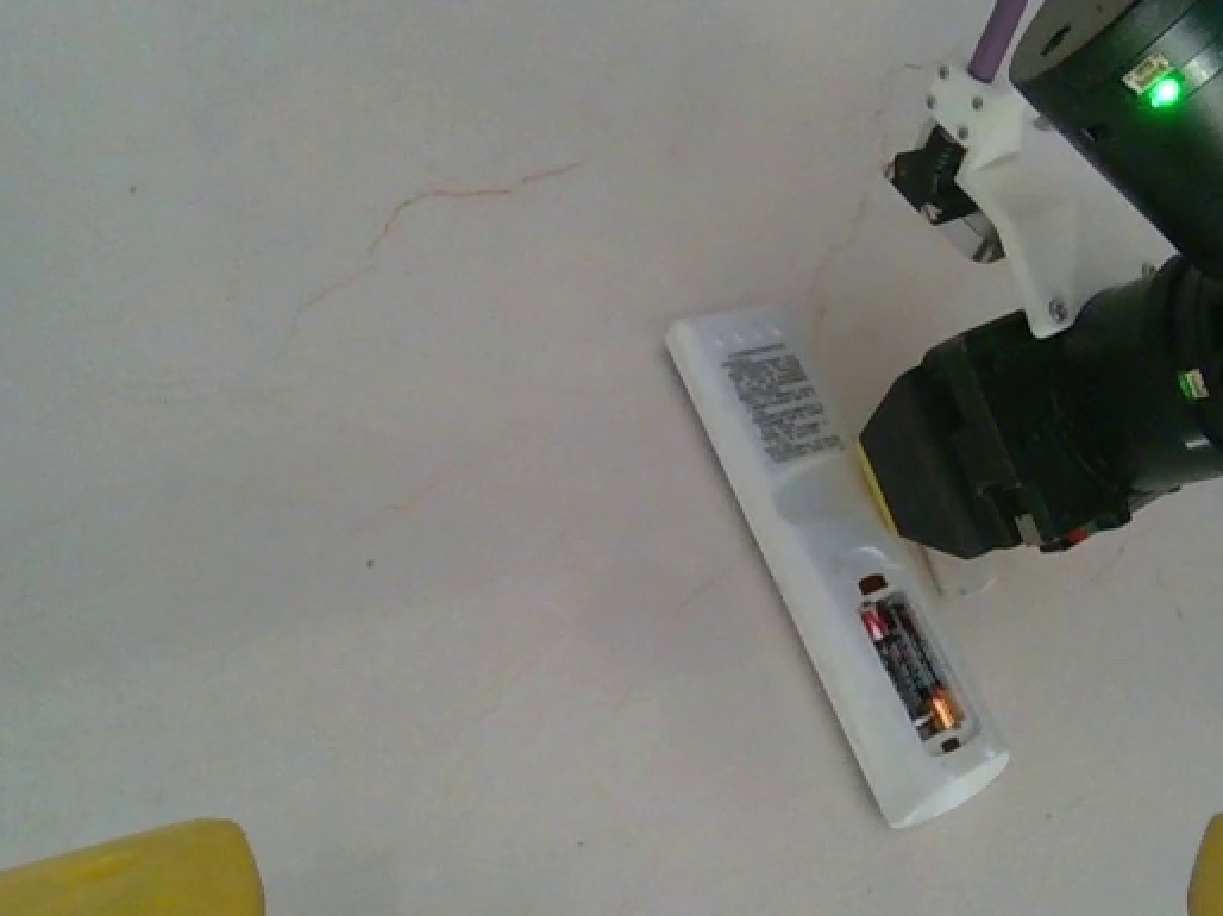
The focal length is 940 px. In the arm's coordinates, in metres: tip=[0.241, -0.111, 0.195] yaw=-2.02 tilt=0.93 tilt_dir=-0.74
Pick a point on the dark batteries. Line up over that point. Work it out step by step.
Dark batteries: pixel (907, 667)
Going straight down, the gripper lands at: (482, 911)
Error right in the picture ≈ 0.124 m
Error up in the picture ≈ 0.072 m
Picture right, in the arm's axes = (cos(yaw), sin(yaw)) = (cos(-2.02), sin(-2.02)) = (-0.434, -0.901)
Picture up, in the arm's axes = (-sin(yaw), cos(yaw)) = (0.901, -0.434)
Move = error right × picture right + error up × picture up = 0.124 × (-0.434, -0.901) + 0.072 × (0.901, -0.434) = (0.011, -0.143) m
Target = tip + move = (0.241, -0.111) + (0.011, -0.143) = (0.252, -0.254) m
Length of the move = √(0.011² + (-0.143)²) = 0.143 m
Lined up before the move (within 0.02 m)? 0.143 ≥ 0.02, so no
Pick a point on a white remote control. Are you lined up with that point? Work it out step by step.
White remote control: pixel (784, 436)
Going straight down, the gripper lands at: (482, 911)
Error right in the picture ≈ 0.084 m
Error up in the picture ≈ 0.147 m
Picture right, in the arm's axes = (cos(yaw), sin(yaw)) = (cos(-2.02), sin(-2.02)) = (-0.434, -0.901)
Picture up, in the arm's axes = (-sin(yaw), cos(yaw)) = (0.901, -0.434)
Move = error right × picture right + error up × picture up = 0.084 × (-0.434, -0.901) + 0.147 × (0.901, -0.434) = (0.096, -0.139) m
Target = tip + move = (0.241, -0.111) + (0.096, -0.139) = (0.337, -0.250) m
Length of the move = √(0.096² + (-0.139)²) = 0.169 m
Lined up (within 0.02 m)? 0.169 ≥ 0.02, so no
